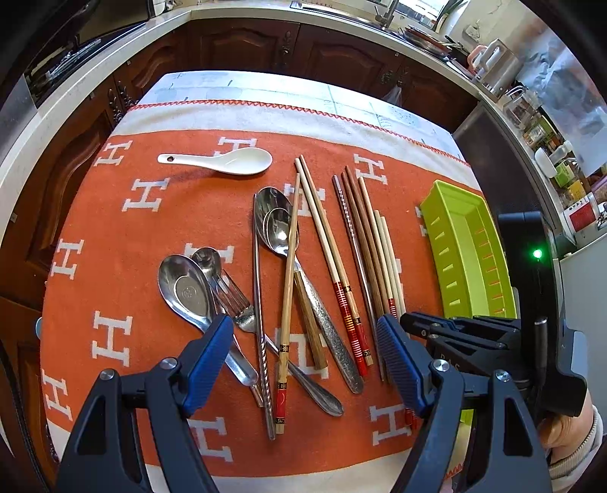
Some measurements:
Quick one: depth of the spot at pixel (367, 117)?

roughly 349 millimeters

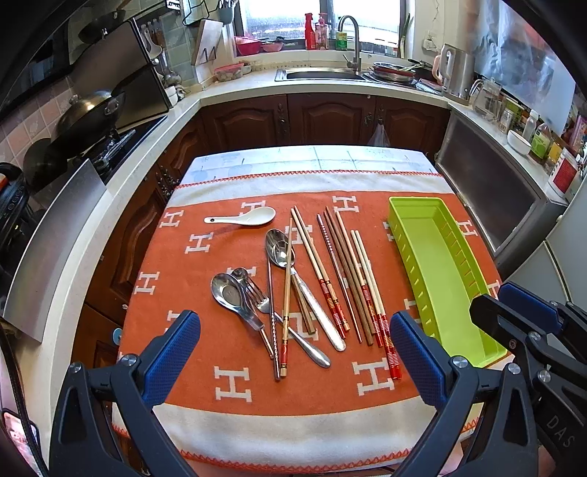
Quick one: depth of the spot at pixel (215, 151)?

roughly 906 millimeters

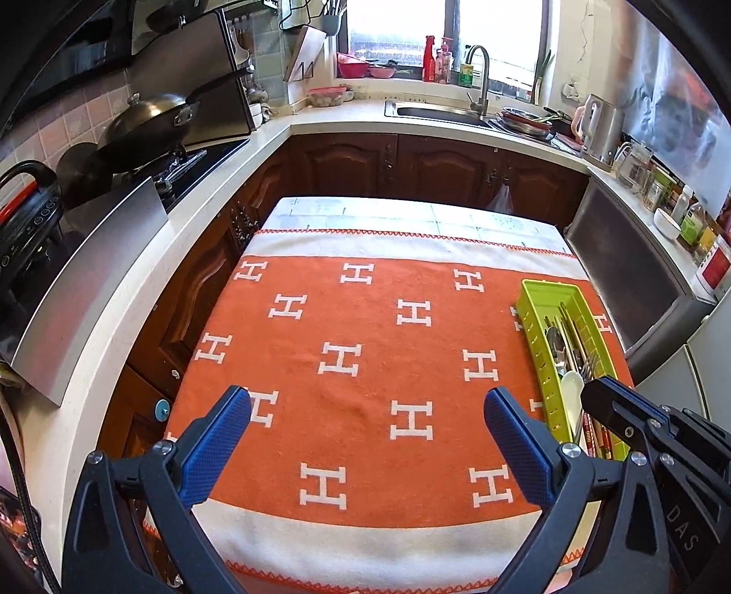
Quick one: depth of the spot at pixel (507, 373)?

roughly 319 millimeters

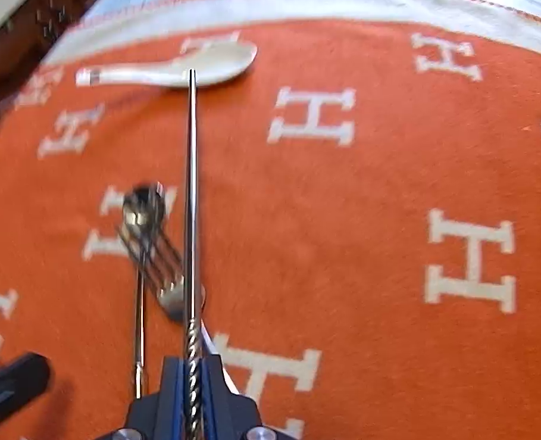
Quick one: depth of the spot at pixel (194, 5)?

roughly 301 millimeters

